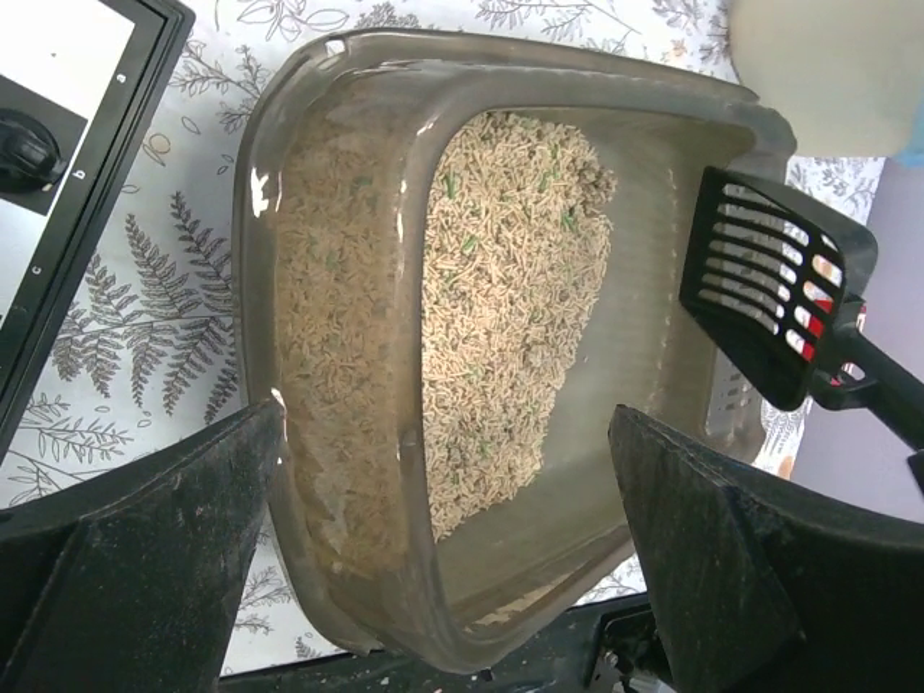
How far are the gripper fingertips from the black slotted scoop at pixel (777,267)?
around 227 mm

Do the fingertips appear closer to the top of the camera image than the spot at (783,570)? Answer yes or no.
yes

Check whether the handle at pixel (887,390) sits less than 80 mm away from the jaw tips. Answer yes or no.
no

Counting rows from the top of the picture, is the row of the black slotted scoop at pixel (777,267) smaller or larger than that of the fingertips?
smaller

